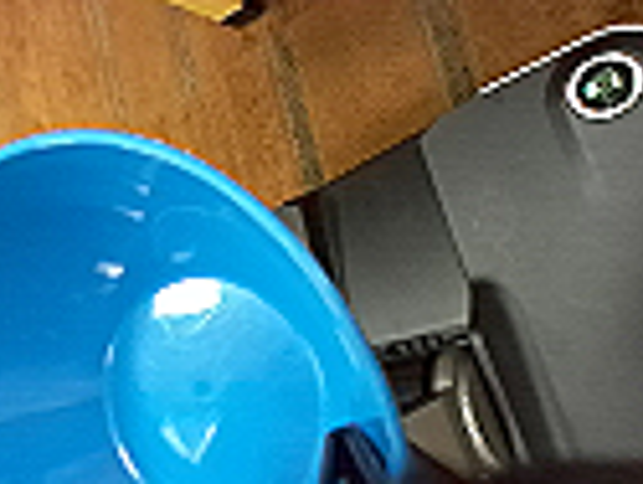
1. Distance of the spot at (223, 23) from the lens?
approx. 104.4 centimetres
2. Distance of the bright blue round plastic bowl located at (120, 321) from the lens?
approx. 17.8 centimetres
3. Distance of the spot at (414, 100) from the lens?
approx. 81.2 centimetres
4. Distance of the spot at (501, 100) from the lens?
approx. 47.5 centimetres
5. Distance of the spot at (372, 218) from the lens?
approx. 61.6 centimetres
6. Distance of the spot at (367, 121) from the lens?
approx. 86.6 centimetres
